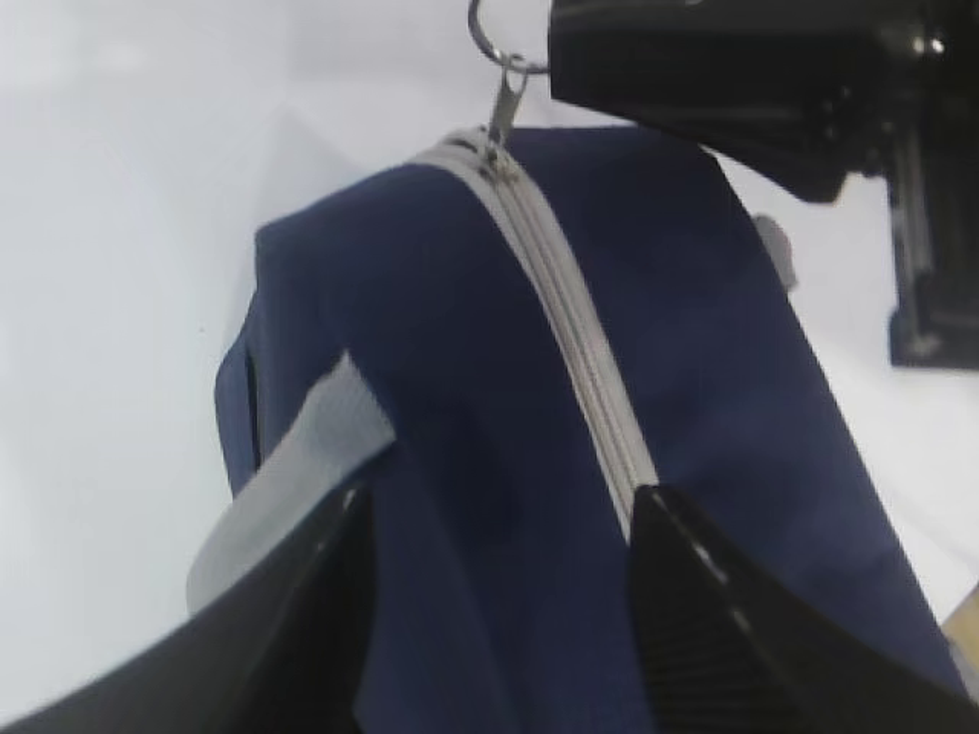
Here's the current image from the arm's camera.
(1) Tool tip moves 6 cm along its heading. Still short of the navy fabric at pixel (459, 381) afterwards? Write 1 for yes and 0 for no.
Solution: 0
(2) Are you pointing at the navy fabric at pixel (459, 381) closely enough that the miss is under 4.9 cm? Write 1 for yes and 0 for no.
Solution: 1
